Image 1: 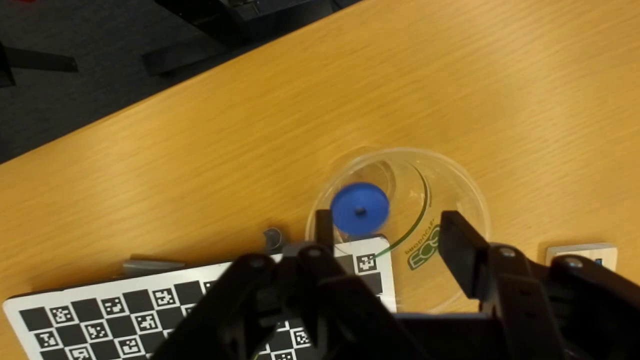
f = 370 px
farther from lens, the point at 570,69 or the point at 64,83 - The point at 64,83
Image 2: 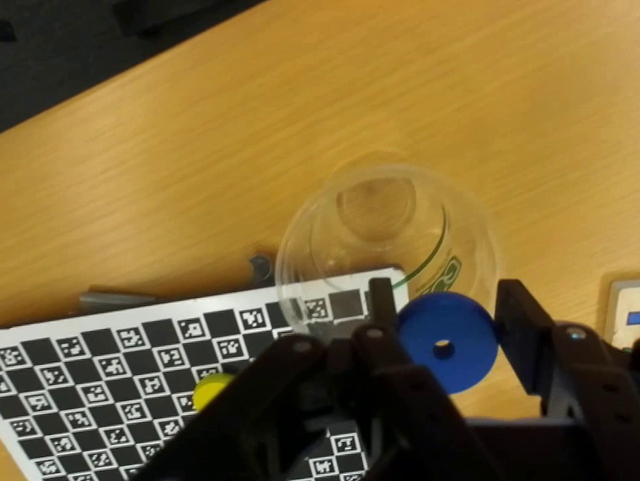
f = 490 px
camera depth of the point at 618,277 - 31cm
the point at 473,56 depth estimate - 26cm
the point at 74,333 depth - 33cm
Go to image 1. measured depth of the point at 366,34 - 25cm
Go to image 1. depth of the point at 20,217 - 28cm
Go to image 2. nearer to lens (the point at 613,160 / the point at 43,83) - The point at 613,160
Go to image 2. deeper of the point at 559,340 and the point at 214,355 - The point at 214,355
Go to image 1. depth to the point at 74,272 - 29cm
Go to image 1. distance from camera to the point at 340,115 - 27cm
